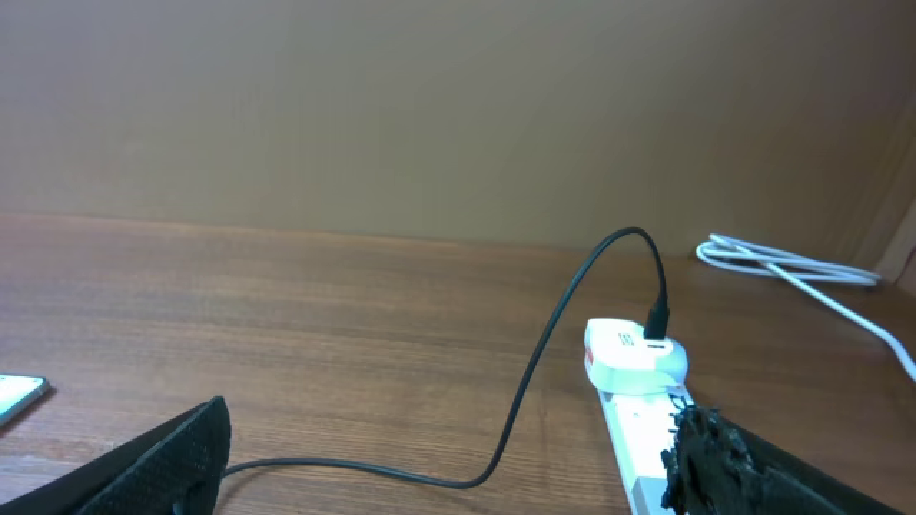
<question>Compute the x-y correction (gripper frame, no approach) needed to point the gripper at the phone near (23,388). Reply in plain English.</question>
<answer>It's 31.3 cm to the left and 15.5 cm down in the gripper's frame.</answer>
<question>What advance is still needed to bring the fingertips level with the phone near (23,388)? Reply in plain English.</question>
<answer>Estimated 18.9 cm.</answer>
